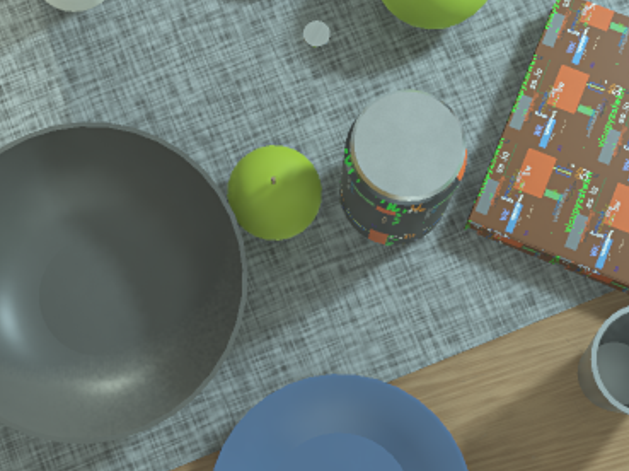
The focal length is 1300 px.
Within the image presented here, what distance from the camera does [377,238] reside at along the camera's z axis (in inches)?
32.27

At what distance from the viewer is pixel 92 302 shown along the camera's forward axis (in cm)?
82.5

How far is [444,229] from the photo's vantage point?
2.761ft

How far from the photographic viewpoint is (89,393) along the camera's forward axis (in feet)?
2.637

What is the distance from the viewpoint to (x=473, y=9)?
2.707 ft

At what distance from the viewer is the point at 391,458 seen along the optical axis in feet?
2.652

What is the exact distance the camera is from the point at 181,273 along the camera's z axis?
827 millimetres

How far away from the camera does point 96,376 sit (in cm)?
81.4
